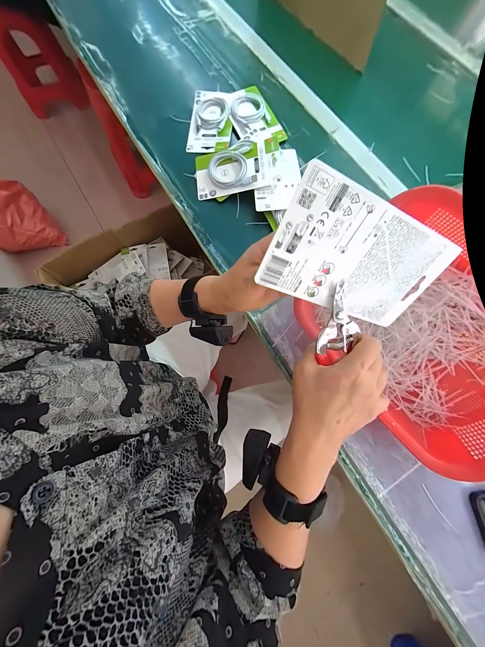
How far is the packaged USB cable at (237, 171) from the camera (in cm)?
46.2
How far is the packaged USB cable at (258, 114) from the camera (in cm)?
51.8
